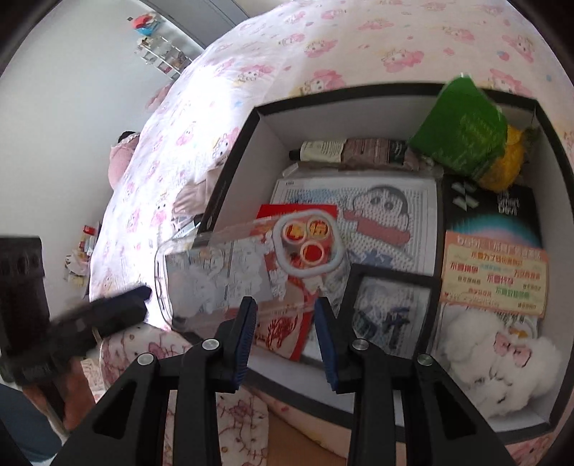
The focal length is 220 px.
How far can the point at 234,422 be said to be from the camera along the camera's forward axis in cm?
17.5

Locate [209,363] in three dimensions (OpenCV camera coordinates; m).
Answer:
(-0.027, 0.043, 0.069)

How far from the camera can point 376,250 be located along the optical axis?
0.164 meters

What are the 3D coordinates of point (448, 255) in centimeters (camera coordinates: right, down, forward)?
(12.0, 0.8, 13.0)

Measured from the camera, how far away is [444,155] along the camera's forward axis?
0.442 ft

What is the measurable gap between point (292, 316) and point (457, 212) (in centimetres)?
16.0

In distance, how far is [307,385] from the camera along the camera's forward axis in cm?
11.7

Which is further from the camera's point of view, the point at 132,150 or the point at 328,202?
the point at 132,150

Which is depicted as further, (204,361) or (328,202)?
(328,202)

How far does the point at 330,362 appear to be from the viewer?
0.252ft

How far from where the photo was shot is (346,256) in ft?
0.576

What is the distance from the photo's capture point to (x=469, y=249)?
12.1cm

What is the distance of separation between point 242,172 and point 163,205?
318 millimetres

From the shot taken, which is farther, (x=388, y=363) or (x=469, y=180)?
(x=469, y=180)

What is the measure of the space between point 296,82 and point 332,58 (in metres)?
0.091

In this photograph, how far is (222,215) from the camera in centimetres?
19.3

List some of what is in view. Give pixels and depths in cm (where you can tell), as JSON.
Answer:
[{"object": "orange card", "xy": [495, 272]}, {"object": "black box", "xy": [233, 169], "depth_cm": 19.6}, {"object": "yellow toy", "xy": [509, 165]}, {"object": "clear phone case", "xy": [222, 280]}, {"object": "cartoon bead board", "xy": [376, 215], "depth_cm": 17.1}, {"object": "white plush", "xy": [502, 366]}]

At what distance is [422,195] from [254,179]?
16.1 centimetres
